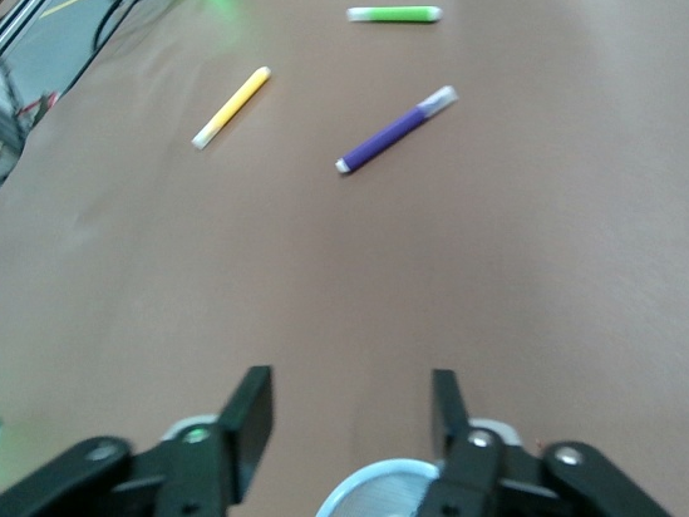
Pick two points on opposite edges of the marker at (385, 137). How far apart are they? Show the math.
Physical size ~ 13.5 cm
Edge pixels: (339, 170), (453, 90)
Size in the image = sqrt((453 - 339)**2 + (170 - 90)**2) = 139 px
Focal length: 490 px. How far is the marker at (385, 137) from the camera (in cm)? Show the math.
Distance from the camera = focal length * physical size / size in the image = 490 * 13.5 / 139 = 47.6 cm
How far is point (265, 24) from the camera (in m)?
0.712
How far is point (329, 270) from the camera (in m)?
0.412
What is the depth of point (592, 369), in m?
0.294
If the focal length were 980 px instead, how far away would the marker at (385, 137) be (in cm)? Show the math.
Distance from the camera = focal length * physical size / size in the image = 980 * 13.5 / 139 = 95.2 cm
